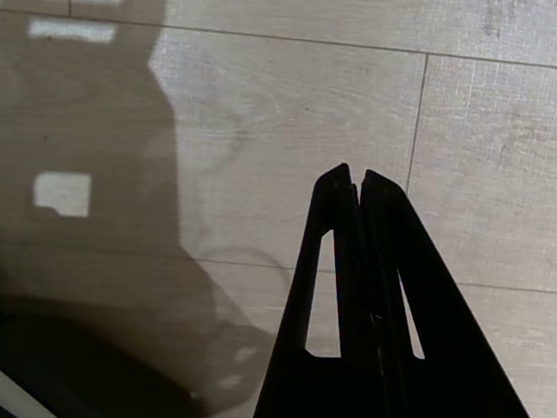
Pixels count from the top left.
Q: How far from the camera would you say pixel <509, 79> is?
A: Roughly 43.9 centimetres.
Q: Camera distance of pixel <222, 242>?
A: Roughly 49.9 centimetres.
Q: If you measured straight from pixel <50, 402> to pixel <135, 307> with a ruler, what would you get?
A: Roughly 19.4 centimetres.
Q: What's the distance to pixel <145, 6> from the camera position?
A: Roughly 44.6 centimetres.
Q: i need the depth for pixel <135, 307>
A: Roughly 52.3 centimetres.
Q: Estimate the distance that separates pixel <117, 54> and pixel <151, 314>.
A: Roughly 23.4 centimetres.
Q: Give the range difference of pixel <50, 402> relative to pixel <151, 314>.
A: Roughly -19.4 centimetres.
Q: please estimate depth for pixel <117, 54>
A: Roughly 45.8 centimetres.
